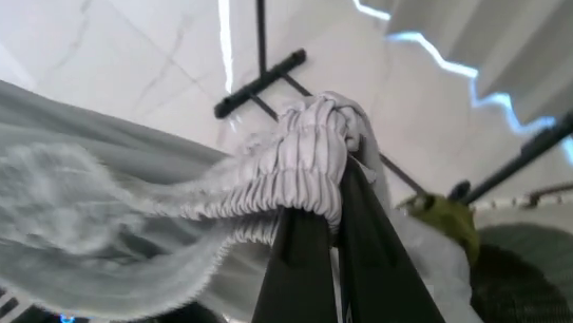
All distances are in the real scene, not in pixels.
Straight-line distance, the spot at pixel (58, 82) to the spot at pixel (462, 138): 137 cm.
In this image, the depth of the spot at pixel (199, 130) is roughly 111 cm.
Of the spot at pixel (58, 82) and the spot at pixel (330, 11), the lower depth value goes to the spot at pixel (58, 82).
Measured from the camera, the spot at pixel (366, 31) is 136 cm away.
